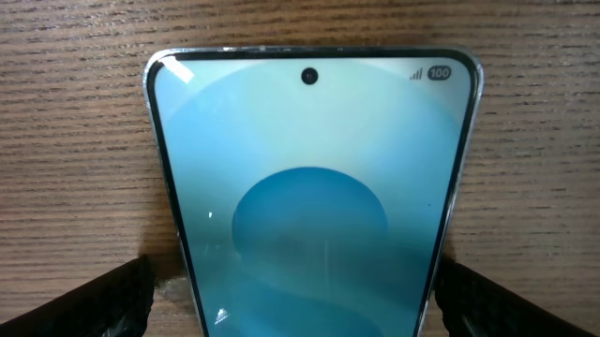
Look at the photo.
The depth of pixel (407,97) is 0.066 m.
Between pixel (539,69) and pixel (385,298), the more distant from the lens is pixel (385,298).
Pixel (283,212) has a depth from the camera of 0.078 m.
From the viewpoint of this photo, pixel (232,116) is 0.068 m away.
